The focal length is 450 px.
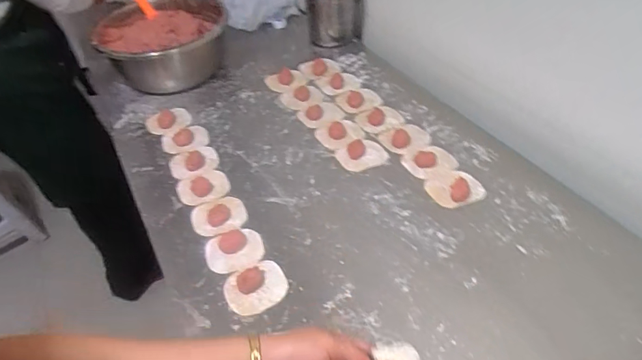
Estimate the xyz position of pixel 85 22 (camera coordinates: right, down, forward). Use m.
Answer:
(-0.552, -0.370, 1.060)

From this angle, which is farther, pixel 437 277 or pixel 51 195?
pixel 51 195

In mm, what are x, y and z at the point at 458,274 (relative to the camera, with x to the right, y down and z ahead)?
(188, 129, 618)

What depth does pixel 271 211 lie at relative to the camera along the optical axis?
2.392 feet

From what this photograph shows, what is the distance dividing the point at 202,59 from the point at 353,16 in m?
0.38

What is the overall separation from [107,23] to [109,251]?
65.2cm

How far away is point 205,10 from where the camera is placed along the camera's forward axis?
1062 millimetres

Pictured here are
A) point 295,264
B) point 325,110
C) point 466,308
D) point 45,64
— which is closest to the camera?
point 466,308

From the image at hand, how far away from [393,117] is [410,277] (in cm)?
36.3

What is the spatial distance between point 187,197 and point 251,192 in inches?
4.22

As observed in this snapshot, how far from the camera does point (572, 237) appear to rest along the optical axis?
0.65 m

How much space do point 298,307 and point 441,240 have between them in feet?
0.75

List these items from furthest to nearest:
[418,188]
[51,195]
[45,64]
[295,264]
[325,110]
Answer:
[51,195], [45,64], [325,110], [418,188], [295,264]

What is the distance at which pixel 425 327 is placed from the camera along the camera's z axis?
0.57m

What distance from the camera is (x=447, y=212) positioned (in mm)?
697

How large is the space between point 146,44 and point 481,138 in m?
0.70

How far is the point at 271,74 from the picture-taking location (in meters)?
1.02

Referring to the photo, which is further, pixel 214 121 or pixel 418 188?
pixel 214 121

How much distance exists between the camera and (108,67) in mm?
1076

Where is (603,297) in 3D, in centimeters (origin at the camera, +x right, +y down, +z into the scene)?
(36.5, 15.2, 58.5)

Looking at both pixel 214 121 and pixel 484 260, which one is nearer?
pixel 484 260

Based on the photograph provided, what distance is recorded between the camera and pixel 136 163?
0.83m

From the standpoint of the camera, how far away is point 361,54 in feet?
3.39
